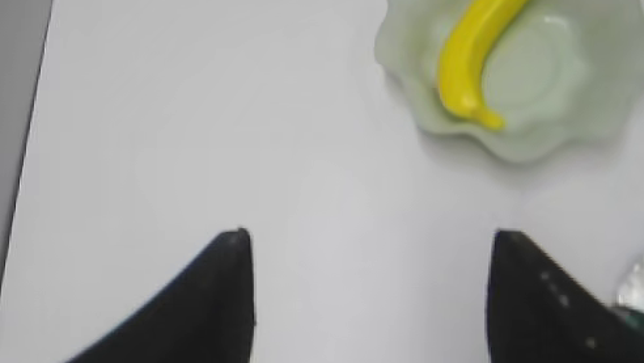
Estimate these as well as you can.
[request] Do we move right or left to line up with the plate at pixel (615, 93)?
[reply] right
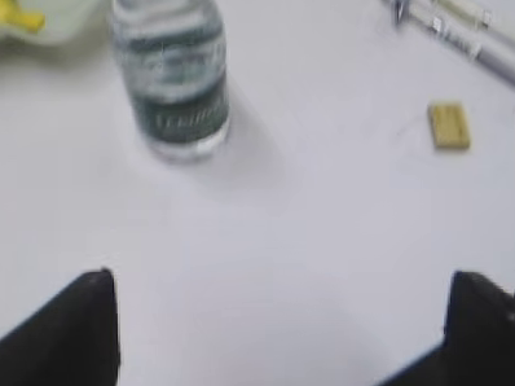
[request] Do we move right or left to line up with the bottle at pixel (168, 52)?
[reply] left
